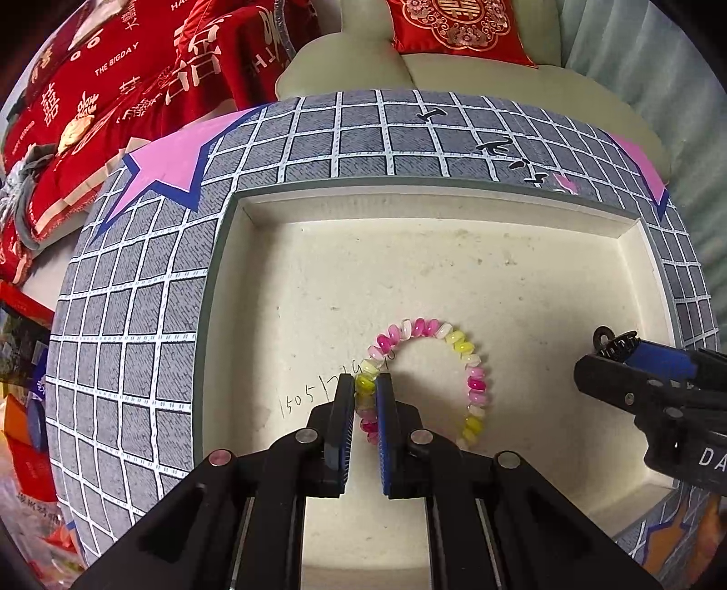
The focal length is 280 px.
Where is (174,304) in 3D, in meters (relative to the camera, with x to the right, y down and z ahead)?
(-0.126, -0.004, 0.153)

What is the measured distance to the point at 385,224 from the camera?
0.160 metres

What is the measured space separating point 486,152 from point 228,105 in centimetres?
64.7

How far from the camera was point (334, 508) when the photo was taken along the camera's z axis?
4.42 inches

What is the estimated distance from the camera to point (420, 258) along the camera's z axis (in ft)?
0.501

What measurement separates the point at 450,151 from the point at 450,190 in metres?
0.076

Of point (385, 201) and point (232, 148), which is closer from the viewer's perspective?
point (385, 201)

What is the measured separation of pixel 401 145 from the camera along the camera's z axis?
0.614 feet

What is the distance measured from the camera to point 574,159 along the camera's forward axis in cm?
18.9

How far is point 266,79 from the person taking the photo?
44.0 centimetres

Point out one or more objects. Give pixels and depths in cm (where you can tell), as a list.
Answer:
- bracelet (427, 377)
- tray (318, 272): 15.1 cm

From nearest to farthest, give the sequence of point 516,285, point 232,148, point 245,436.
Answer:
point 245,436 → point 516,285 → point 232,148

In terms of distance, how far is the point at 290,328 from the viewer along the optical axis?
0.465 feet

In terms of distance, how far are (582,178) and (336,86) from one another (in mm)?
371

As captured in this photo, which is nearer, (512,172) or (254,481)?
(254,481)

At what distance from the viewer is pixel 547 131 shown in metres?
0.202

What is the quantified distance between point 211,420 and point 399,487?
0.305ft

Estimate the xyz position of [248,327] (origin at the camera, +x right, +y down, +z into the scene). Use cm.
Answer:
(-6.3, 0.9, 14.1)
